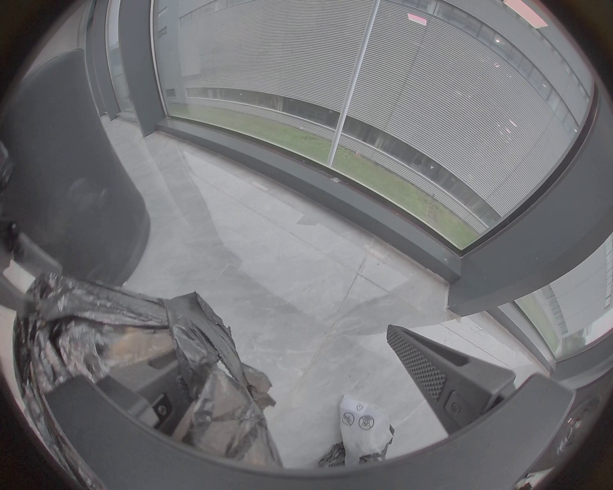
Of the spot at (x=268, y=284) and the spot at (x=185, y=197), the one in front from the camera's view is the spot at (x=268, y=284).
By my estimate, the spot at (x=346, y=387) is 22 centimeters from the camera.
In this image, the depth of the spot at (x=209, y=222) is roughly 33 centimeters.
The direct distance between the spot at (x=268, y=284) and the spot at (x=242, y=259) works out to 7 centimeters.
